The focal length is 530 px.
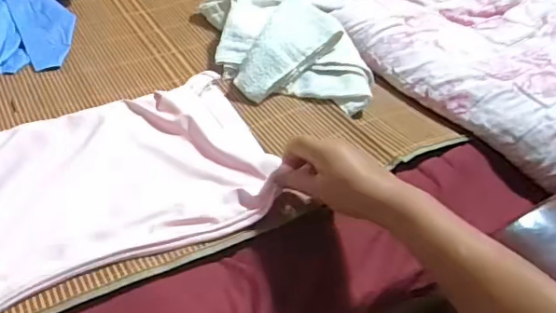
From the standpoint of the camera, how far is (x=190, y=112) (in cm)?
69.3

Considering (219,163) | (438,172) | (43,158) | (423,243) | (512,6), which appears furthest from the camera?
(512,6)

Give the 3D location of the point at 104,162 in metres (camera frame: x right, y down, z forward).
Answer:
(-0.205, 0.008, 0.605)

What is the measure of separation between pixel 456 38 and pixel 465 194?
0.260 metres

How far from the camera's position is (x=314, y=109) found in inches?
30.31

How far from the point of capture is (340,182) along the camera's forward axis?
541 millimetres

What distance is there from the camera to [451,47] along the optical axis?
2.704 feet

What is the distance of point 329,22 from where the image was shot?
842 millimetres

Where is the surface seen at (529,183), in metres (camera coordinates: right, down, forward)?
(0.310, 0.031, 0.743)

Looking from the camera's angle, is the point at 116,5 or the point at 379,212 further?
the point at 116,5

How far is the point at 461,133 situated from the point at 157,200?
0.438 meters

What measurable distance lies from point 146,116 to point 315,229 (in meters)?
0.254

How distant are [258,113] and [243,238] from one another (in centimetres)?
23.5

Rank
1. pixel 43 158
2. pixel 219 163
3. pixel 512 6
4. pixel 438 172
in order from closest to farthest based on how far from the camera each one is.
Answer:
pixel 43 158, pixel 219 163, pixel 438 172, pixel 512 6

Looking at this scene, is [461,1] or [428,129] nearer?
[428,129]

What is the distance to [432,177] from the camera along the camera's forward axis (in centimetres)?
71.5

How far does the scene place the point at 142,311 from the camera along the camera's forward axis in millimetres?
504

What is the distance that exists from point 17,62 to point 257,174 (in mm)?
397

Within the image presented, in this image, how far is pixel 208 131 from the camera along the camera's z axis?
68.3cm

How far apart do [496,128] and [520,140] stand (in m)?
0.030

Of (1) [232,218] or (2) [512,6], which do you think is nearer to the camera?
(1) [232,218]

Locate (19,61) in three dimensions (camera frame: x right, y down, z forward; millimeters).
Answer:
(-382, -140, 726)

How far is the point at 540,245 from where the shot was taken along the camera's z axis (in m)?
0.553
